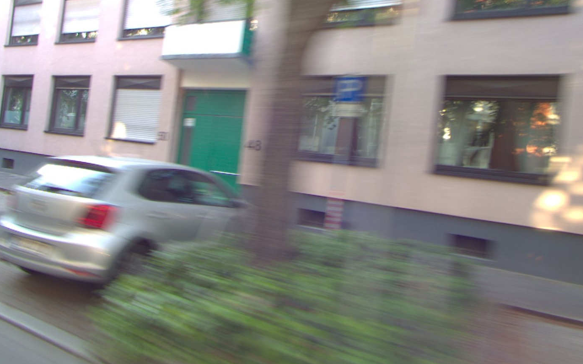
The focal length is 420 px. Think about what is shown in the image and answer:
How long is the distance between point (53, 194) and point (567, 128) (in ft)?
26.2

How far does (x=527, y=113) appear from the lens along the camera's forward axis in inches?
323

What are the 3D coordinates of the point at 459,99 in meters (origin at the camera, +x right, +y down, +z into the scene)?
(3.38, -1.60, 8.38)

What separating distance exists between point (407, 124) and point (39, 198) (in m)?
6.74

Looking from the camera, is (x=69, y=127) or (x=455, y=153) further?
(x=69, y=127)

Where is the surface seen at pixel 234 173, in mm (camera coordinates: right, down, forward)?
(-1512, -209, 11030)

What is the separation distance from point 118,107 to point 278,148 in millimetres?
11437

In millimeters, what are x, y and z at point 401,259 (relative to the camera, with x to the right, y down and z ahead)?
(1378, 931, 5219)

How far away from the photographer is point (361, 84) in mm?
6722

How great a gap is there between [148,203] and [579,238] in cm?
714

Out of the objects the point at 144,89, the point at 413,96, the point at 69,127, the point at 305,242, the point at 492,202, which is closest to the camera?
the point at 305,242

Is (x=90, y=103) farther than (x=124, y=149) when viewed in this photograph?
Yes

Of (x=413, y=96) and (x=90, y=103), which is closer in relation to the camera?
(x=413, y=96)

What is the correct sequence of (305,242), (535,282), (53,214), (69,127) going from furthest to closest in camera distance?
1. (69,127)
2. (535,282)
3. (305,242)
4. (53,214)

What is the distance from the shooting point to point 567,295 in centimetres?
639

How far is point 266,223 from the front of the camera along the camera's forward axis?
124 inches

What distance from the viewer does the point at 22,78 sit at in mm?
15404

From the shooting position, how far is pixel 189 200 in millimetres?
5173

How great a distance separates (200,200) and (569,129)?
6.47m

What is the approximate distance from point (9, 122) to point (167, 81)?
816cm

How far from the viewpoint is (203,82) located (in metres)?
11.4

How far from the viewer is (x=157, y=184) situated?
4.80 meters

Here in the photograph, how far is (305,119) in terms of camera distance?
3214mm
